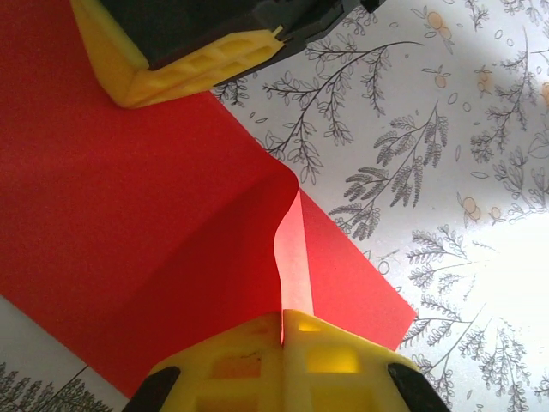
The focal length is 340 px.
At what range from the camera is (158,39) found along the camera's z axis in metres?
0.085

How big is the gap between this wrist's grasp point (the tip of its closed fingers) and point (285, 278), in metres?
0.039

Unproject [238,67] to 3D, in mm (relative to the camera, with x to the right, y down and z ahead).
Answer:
(-14, -49, 118)

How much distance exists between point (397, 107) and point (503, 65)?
0.353ft

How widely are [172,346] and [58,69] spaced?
0.105 metres

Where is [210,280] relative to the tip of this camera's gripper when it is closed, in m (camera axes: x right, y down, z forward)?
(-0.026, -0.008, 0.028)

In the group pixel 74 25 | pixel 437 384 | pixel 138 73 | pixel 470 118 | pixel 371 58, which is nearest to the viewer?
pixel 138 73

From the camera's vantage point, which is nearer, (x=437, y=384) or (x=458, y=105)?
(x=437, y=384)

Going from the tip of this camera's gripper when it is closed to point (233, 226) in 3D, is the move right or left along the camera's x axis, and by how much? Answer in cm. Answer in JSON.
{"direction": "left", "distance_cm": 1.9}

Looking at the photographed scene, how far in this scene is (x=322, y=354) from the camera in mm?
72

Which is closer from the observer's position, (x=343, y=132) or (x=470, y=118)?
(x=343, y=132)

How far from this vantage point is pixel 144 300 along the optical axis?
112 millimetres

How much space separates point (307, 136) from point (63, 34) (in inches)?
3.99

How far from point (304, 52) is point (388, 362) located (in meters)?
0.143

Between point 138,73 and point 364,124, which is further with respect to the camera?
point 364,124

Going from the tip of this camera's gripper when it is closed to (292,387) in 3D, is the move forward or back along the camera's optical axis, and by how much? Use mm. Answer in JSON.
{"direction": "back", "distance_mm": 36}

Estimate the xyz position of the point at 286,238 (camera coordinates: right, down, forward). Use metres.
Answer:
(0.003, 0.013, 0.136)

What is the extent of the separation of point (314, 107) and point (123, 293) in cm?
11.1

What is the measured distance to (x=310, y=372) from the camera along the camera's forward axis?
6.3cm

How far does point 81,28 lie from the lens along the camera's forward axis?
3.91 inches

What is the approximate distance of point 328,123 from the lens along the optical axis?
0.157 metres

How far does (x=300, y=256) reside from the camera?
137 mm

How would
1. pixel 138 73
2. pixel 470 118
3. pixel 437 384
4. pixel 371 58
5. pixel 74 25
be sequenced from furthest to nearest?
pixel 470 118 → pixel 371 58 → pixel 437 384 → pixel 74 25 → pixel 138 73

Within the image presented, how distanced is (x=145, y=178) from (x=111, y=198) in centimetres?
1.4

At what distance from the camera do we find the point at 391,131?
0.560 ft

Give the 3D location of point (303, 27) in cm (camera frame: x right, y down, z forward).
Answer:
(0.8, -5.4, 10.0)

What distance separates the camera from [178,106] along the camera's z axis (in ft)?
0.429
